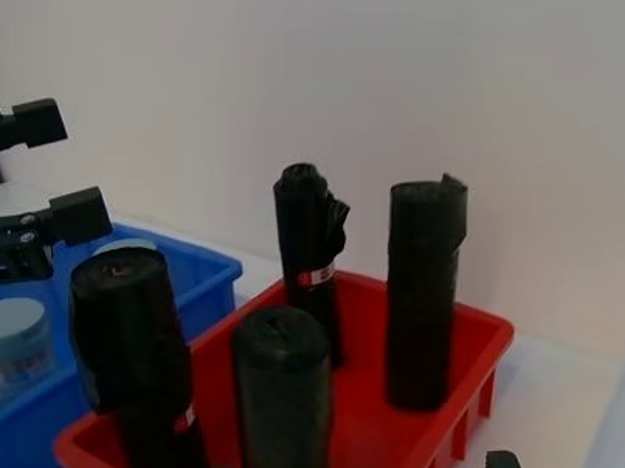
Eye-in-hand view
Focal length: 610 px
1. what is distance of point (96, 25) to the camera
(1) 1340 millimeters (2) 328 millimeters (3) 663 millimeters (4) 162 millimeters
(3) 663 millimeters
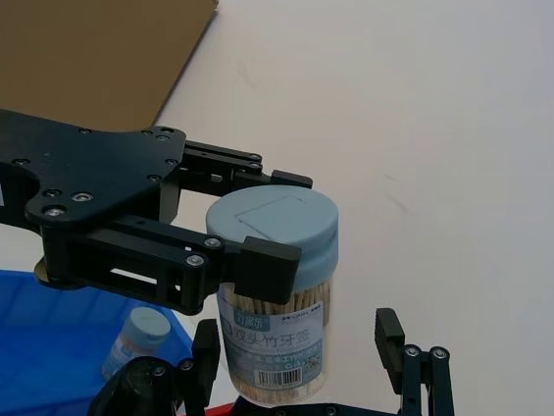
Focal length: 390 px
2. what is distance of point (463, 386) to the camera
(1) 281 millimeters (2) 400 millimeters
(2) 400 millimeters
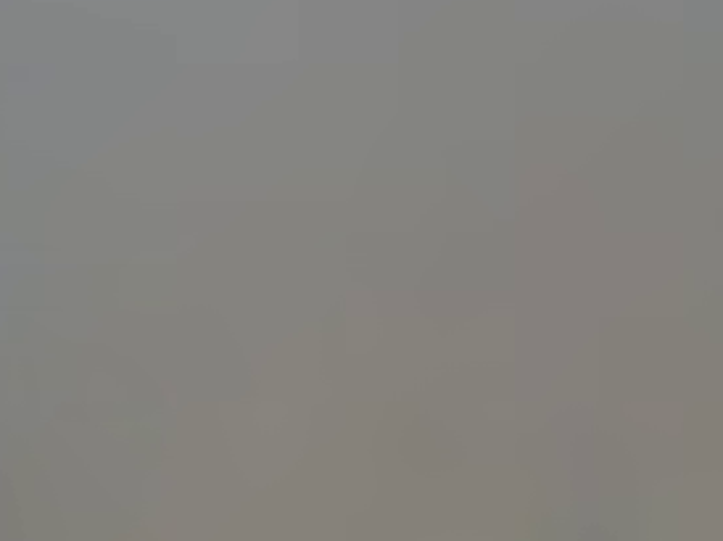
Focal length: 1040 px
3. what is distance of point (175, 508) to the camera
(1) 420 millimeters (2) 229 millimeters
(1) 420 millimeters
